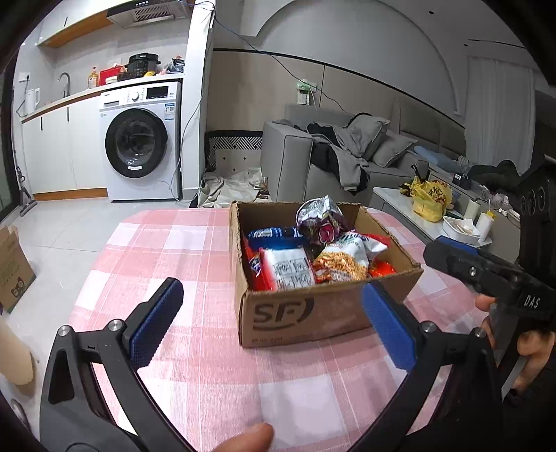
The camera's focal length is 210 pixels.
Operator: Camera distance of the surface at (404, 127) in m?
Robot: 2.288 m.
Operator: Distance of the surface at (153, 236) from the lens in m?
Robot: Looks like 0.453 m.
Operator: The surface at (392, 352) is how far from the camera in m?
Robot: It's roughly 0.067 m from the lens.
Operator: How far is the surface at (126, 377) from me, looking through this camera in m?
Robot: Approximately 0.039 m.
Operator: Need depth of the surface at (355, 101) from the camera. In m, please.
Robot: Depth: 2.091 m.
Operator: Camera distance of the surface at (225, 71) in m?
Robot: Depth: 1.707 m.
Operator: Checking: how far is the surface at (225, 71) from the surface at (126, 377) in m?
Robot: 2.306 m or so.
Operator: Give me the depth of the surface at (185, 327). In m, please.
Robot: Roughly 0.276 m from the viewpoint.
